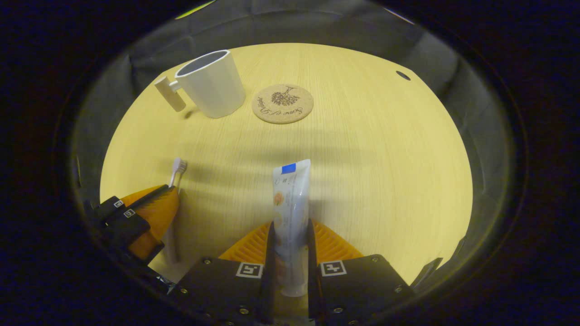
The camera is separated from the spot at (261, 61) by 26.8 cm.
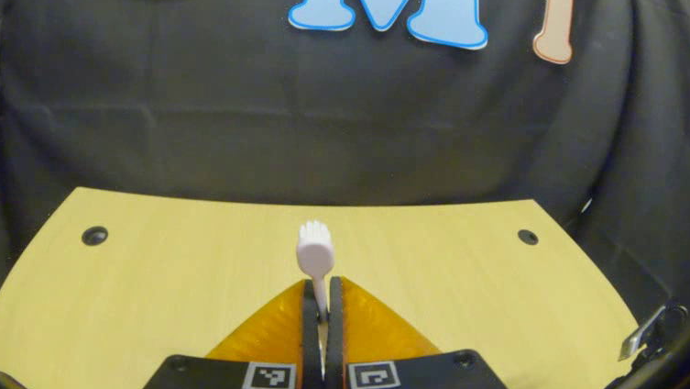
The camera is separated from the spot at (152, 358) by 26.2 cm.
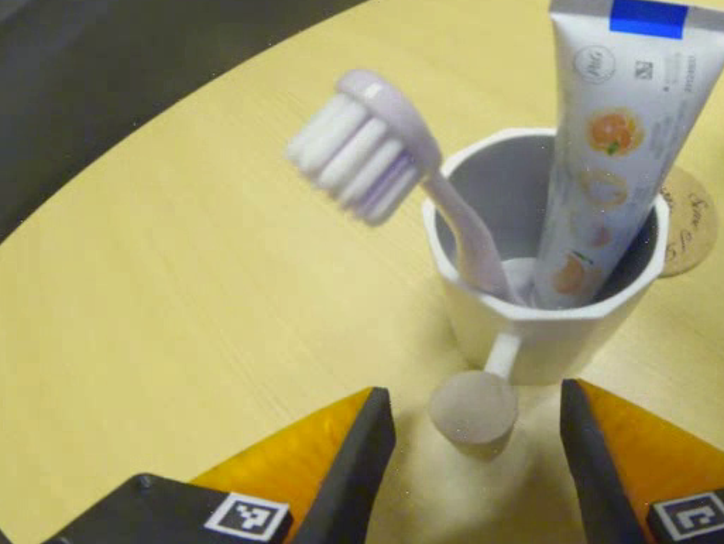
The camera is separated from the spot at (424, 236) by 26.2 cm.
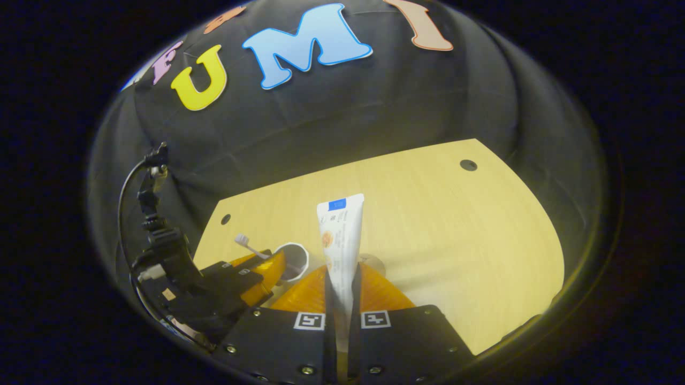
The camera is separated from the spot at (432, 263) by 26.1 cm.
